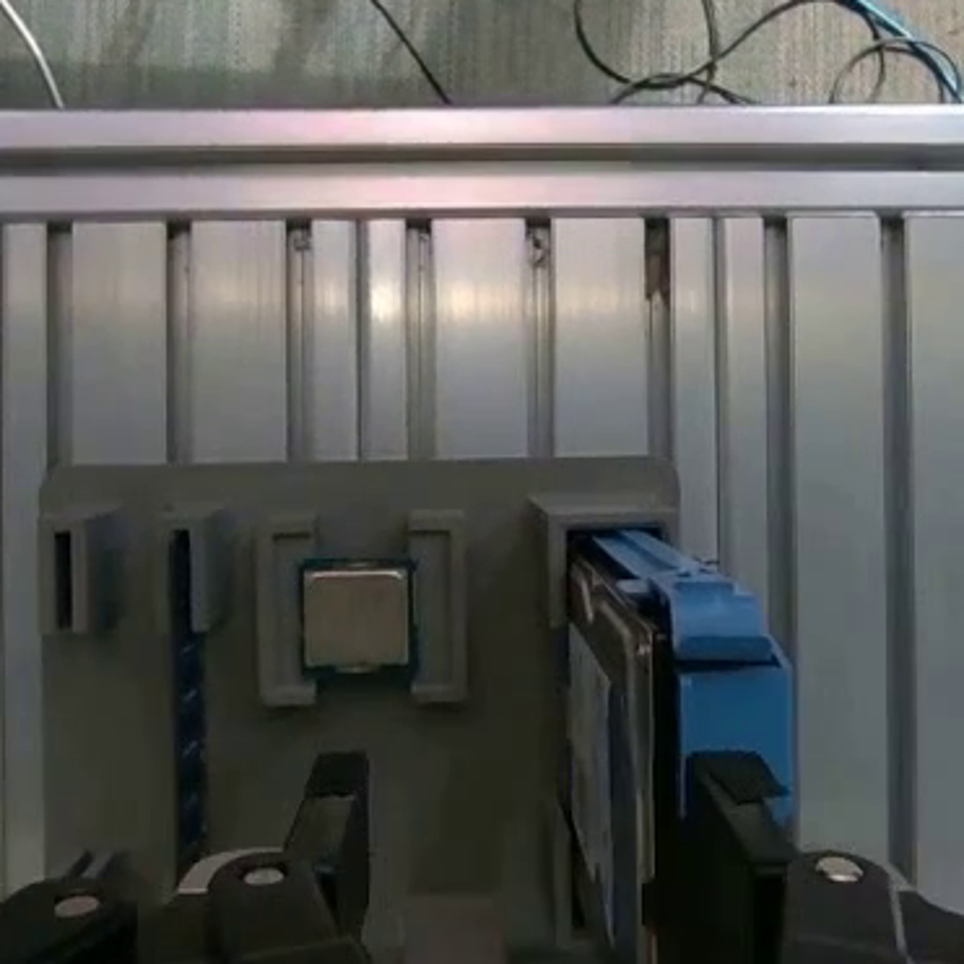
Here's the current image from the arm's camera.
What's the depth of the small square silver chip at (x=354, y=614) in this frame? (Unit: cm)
32.0 cm
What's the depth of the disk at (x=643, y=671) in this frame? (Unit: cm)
19.2 cm
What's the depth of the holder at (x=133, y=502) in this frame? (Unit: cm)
33.0 cm
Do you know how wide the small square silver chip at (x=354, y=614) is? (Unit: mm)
33 mm
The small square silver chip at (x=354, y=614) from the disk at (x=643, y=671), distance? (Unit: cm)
14.6 cm
